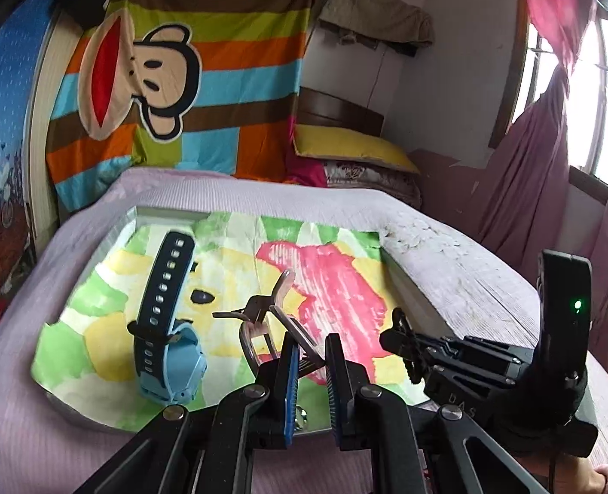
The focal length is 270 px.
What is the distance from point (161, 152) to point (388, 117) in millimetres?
1470

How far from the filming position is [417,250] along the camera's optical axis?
425 mm

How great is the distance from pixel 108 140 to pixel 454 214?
63.22 inches

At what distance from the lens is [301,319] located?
24.5cm

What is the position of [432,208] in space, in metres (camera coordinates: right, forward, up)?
(0.684, 1.292, 0.216)

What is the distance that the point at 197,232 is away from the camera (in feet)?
0.971

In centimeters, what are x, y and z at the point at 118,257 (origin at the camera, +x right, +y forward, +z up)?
(-18.5, 21.8, -0.6)

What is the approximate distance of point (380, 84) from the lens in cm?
153.1

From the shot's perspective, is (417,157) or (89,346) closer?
(89,346)

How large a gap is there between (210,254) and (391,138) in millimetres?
1698

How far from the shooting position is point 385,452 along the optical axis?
4.5cm

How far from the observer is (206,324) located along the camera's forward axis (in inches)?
7.95

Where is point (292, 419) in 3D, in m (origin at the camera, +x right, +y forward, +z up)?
(-0.004, 0.066, -0.051)

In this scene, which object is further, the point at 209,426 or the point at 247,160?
the point at 247,160

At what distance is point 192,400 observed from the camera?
140mm

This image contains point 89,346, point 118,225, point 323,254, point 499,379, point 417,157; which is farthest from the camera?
point 417,157

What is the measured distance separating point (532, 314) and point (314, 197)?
1.466ft

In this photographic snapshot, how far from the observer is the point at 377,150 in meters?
1.228

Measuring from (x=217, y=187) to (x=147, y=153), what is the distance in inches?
32.34

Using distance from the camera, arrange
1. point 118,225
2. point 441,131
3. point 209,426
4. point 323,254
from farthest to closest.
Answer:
1. point 441,131
2. point 323,254
3. point 118,225
4. point 209,426

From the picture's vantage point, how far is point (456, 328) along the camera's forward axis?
0.282m

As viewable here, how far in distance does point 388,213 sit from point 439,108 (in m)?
1.244

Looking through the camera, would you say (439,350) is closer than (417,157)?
Yes
